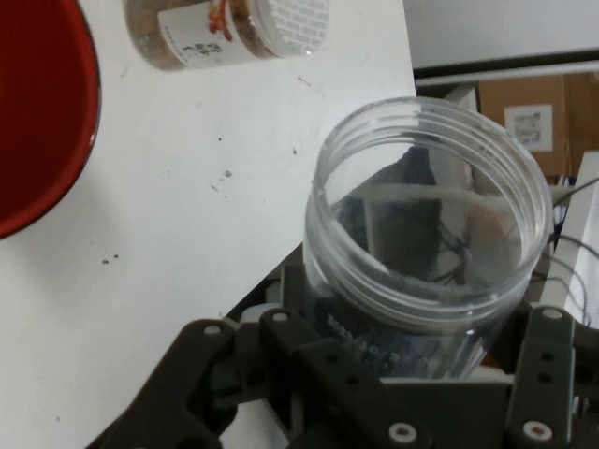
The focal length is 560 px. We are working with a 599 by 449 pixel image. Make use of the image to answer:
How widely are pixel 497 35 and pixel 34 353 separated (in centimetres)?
96.4

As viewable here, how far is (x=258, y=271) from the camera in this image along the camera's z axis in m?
0.503

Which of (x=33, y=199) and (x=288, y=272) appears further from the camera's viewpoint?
(x=33, y=199)

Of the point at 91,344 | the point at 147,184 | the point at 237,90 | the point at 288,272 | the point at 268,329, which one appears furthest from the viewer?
the point at 237,90

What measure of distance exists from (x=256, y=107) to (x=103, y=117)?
157mm

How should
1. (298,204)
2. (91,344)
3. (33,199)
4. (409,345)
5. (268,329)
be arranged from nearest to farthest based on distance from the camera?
(268,329) → (409,345) → (33,199) → (91,344) → (298,204)

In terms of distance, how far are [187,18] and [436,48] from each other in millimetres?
849

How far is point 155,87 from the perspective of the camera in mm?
399

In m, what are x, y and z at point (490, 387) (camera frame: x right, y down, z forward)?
(0.039, 0.033, 0.116)

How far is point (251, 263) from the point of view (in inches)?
19.43

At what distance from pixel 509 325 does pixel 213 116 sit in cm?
33.5

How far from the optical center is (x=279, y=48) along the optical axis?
336 mm

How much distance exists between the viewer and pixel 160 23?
1.184 feet

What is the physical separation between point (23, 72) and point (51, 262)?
11.1 centimetres

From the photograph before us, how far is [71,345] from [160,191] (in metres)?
0.120

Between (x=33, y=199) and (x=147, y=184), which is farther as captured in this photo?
(x=147, y=184)

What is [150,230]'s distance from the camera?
40.0cm

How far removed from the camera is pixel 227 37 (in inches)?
13.43

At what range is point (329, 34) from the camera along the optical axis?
0.582m

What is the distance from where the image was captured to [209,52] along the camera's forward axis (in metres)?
0.358

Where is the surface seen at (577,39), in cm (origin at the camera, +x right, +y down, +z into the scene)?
(46.2, -30.9, 95.5)

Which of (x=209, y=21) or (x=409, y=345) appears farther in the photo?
(x=209, y=21)

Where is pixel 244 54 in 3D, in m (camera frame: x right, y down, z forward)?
(-0.034, -0.105, 0.350)
